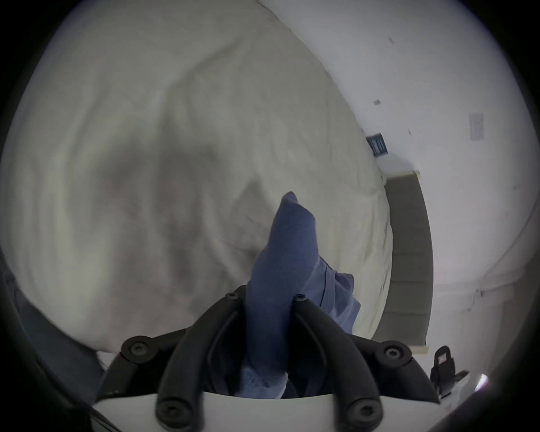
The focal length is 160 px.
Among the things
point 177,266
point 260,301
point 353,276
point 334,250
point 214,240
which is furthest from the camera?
point 353,276

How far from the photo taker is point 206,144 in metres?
0.136

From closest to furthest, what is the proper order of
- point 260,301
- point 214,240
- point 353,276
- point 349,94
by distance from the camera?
point 260,301 → point 214,240 → point 353,276 → point 349,94

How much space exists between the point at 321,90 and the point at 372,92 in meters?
0.621

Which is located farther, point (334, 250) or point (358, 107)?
point (358, 107)

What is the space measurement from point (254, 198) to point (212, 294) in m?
0.108

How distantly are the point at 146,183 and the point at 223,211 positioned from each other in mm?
74

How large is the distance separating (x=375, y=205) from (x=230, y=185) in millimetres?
647

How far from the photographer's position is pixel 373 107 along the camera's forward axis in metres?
0.717

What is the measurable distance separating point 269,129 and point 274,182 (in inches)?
2.97

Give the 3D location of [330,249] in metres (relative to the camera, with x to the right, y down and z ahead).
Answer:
(0.115, 0.062, 0.289)

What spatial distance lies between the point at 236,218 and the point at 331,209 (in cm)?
20.9

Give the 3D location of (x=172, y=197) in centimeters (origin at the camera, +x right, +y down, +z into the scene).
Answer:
(-8.0, -1.6, 11.5)

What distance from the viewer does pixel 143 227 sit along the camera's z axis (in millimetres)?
98

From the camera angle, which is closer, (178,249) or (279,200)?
(178,249)

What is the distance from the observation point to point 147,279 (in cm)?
9.6

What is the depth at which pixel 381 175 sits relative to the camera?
3.291 feet

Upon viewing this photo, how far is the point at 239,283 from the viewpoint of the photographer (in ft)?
0.506

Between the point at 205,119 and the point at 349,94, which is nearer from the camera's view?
the point at 205,119

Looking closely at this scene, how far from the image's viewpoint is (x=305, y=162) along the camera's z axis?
248 millimetres

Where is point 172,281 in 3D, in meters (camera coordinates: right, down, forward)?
(-0.081, 0.053, 0.110)

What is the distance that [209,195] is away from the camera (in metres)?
0.138

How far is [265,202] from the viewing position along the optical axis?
184 millimetres
